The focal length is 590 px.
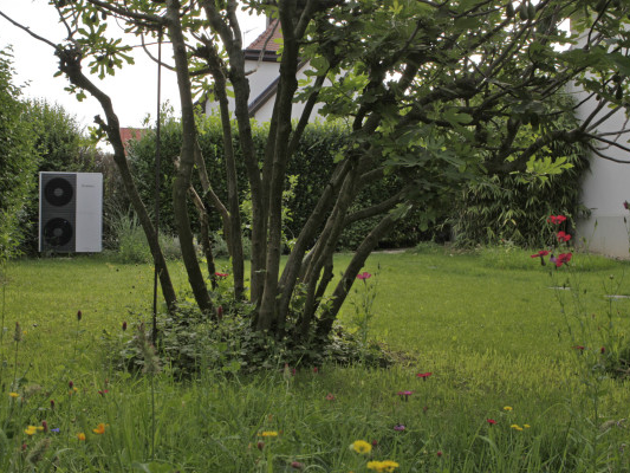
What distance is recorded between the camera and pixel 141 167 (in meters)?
9.79

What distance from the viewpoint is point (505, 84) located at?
2.02 metres

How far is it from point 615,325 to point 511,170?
178cm

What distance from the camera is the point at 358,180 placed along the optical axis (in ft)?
7.84

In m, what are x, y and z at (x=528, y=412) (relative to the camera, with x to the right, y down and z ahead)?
(0.69, 0.57, 1.95)

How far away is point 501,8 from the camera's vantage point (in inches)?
85.3

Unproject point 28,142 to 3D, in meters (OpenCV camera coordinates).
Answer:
(-3.20, -1.05, 6.46)

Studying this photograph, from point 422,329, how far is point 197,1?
2348 millimetres

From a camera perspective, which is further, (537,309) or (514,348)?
(537,309)

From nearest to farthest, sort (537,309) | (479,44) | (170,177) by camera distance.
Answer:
(479,44)
(537,309)
(170,177)

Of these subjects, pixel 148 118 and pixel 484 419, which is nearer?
pixel 484 419

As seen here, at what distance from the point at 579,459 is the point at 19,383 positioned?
143 centimetres

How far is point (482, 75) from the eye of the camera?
2211 mm

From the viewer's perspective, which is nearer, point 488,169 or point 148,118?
point 488,169

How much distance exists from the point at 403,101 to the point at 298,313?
1176 millimetres

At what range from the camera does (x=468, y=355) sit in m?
3.07

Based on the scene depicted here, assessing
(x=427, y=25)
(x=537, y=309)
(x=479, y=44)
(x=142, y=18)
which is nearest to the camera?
(x=427, y=25)

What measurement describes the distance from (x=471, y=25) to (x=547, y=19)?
781 mm

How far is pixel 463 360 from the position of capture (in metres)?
2.93

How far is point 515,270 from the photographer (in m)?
7.35

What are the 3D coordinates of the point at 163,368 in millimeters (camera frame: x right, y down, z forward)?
(-530, 461, 2047)

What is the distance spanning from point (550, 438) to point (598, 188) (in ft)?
26.9

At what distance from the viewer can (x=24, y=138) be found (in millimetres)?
6239
